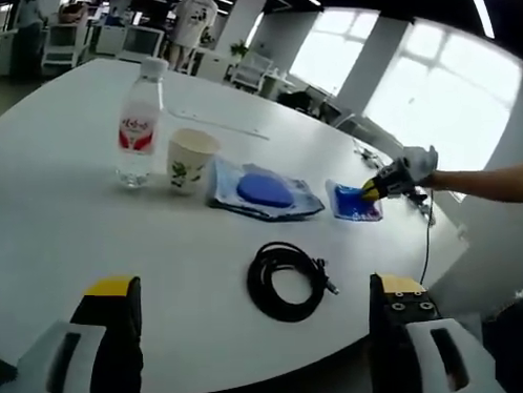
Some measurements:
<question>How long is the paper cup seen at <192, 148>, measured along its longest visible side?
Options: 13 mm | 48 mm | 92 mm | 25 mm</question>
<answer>92 mm</answer>
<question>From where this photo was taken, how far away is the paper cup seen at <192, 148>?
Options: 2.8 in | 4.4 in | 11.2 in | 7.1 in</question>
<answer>11.2 in</answer>
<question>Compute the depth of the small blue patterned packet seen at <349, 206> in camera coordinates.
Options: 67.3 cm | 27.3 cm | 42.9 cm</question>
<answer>42.9 cm</answer>
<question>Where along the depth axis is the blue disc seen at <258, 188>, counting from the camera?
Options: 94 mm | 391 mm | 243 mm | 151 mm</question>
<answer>391 mm</answer>
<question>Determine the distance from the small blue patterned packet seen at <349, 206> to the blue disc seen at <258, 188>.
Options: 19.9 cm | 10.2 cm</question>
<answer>19.9 cm</answer>
